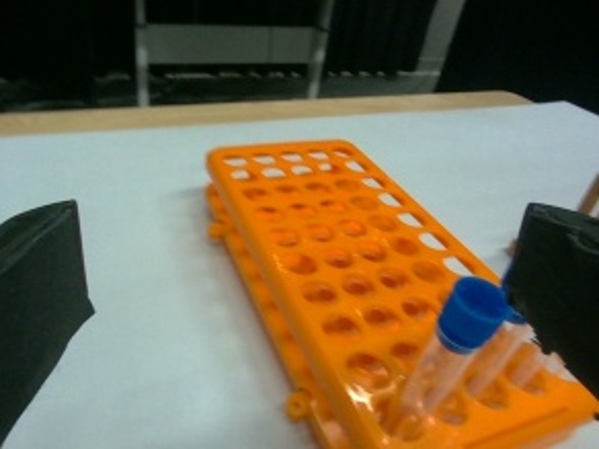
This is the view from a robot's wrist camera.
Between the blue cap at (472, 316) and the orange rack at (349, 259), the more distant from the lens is the orange rack.
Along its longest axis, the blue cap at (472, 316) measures 2 centimeters.
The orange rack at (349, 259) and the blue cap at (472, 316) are 13 centimeters apart.
